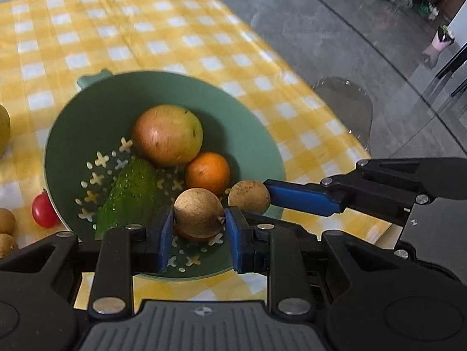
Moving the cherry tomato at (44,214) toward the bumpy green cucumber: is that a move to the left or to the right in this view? Right
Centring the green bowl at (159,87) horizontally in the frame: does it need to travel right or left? Right
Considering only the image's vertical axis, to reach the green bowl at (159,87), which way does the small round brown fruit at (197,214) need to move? Up
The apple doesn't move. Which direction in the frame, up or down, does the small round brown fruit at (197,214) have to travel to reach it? Up
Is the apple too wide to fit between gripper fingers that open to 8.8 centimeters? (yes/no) No
